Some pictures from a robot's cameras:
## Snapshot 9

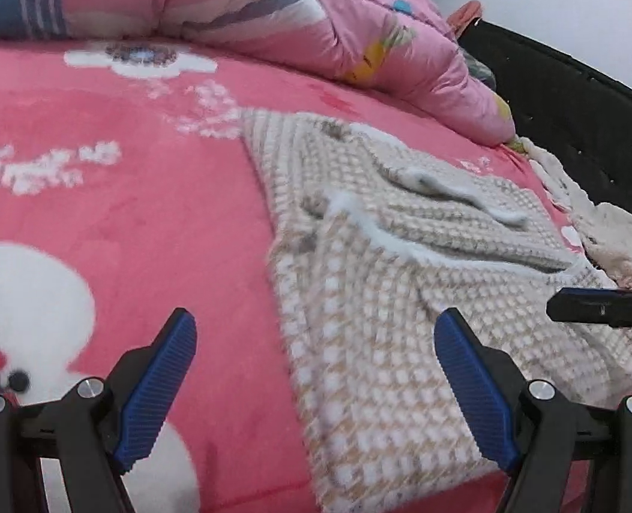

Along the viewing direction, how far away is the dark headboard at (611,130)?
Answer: Roughly 0.744 meters.
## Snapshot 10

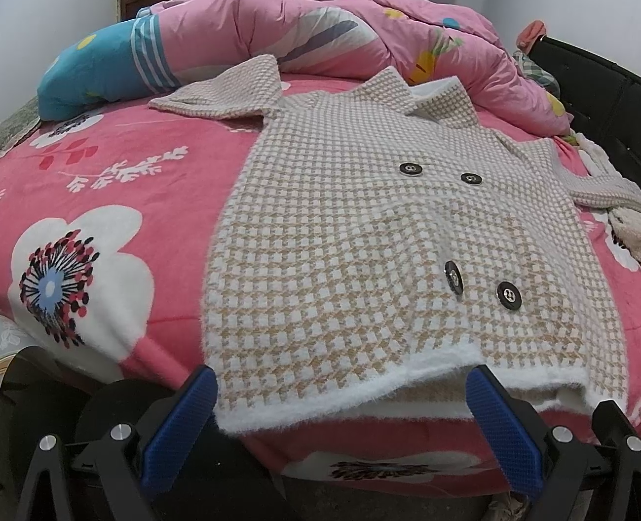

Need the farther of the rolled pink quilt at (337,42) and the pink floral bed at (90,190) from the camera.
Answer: Looks like the rolled pink quilt.
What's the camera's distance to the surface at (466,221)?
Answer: It's roughly 0.274 meters from the lens.
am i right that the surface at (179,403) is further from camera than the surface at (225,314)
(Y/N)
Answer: N
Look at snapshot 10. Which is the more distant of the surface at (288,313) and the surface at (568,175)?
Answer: The surface at (568,175) is farther.
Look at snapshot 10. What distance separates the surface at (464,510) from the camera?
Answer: About 0.454 meters from the camera.
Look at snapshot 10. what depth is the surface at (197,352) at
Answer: It's about 0.193 meters away.
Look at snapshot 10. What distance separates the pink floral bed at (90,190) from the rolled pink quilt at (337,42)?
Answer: About 0.635 meters.
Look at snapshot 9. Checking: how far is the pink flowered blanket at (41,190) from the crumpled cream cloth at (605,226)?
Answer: Best guess: 0.923 meters.
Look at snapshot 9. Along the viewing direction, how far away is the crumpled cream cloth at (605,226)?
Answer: The depth is 0.623 meters.
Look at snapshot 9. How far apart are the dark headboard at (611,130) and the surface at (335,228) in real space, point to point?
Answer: Close to 1.006 meters.
